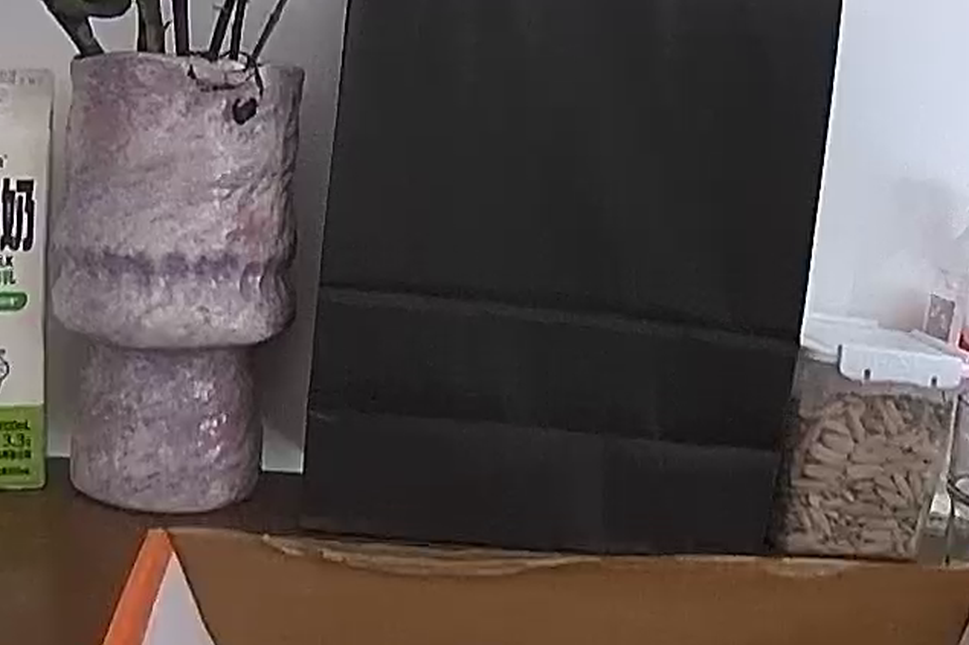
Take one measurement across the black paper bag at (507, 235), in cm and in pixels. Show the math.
Real size ≈ 24.8 cm
Edge pixels: (327, 216), (808, 267)
Size in pixels = sqrt((808 - 327)^2 + (267 - 216)^2) = 484 px
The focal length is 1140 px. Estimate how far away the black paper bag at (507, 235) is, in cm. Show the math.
Depth = focal length * real size / size in pixels = 1140 * 24.8 / 484 = 58.4 cm
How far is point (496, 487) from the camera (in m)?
0.60
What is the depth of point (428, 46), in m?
0.54
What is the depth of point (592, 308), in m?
0.58
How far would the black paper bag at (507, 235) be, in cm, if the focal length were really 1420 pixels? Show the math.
Depth = focal length * real size / size in pixels = 1420 * 24.8 / 484 = 72.8 cm
